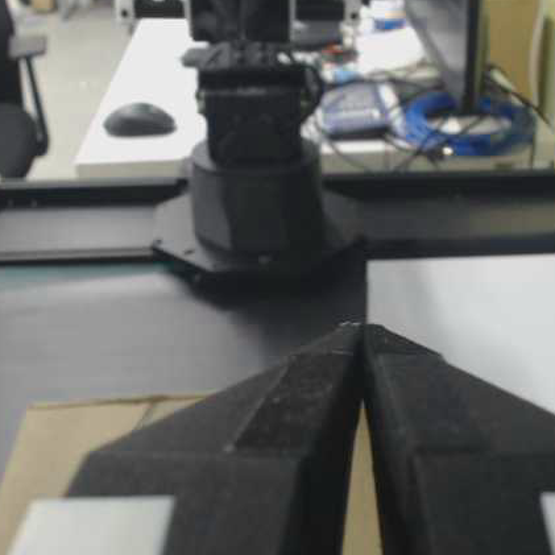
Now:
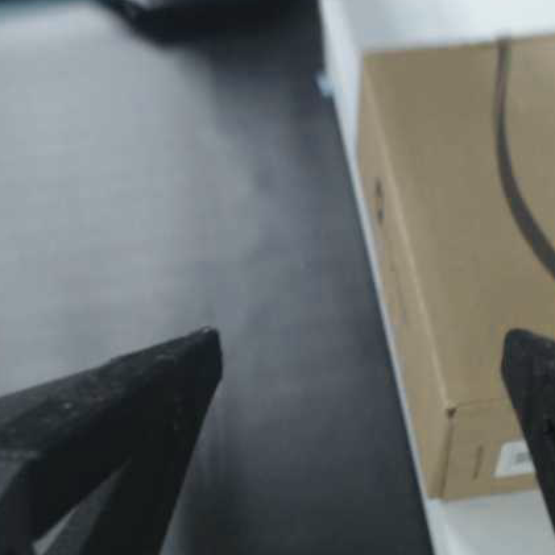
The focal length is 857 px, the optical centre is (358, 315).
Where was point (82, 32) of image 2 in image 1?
[150, 290]
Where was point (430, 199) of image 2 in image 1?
hidden
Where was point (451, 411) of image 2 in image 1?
out of view
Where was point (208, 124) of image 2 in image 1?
[257, 364]
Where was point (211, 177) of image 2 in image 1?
hidden
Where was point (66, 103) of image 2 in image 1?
[129, 343]
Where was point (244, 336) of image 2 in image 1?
hidden
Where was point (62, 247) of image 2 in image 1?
hidden
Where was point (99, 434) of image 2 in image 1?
on the gripper
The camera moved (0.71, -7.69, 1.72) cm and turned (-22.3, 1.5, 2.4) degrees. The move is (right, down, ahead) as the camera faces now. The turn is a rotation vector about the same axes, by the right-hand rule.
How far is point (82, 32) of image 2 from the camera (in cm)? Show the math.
In image 1: (150, 290)
Lens distortion: small
With the camera's turn undone = (150, 290) rotated by (22.3, -1.5, -2.4) degrees = (97, -57)
Shift in y = -57 - 32 = -89 px
Pixels from centre = -57 - 315 = -372 px
Depth = (focal length * move down - pixels from centre * move ahead) / shift = (857 * (-7.69) - (-372) * 1.72) / (-89) = (-6590.33 - (-639.84)) / (-89) = -5950.49 / (-89) = 66.9 cm
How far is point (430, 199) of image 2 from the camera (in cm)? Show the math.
In image 1: hidden, so can't triangulate
Depth by eye ~ 38.4 cm
